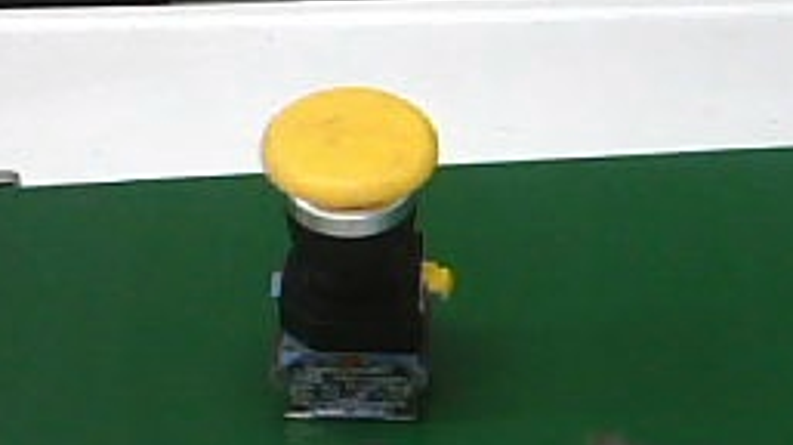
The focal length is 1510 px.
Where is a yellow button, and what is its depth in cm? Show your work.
Pixel: (347, 146)
Opposite edges: (263, 149), (436, 149)
Apparent span = 436 − 263 = 173 px
Real span ≈ 3.7 cm
Distance = focal length × real span ÷ apparent span = 1510 × 3.7 ÷ 173 = 32.3 cm
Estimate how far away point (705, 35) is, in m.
0.61
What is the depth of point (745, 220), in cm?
41.5
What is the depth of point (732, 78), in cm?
58.6
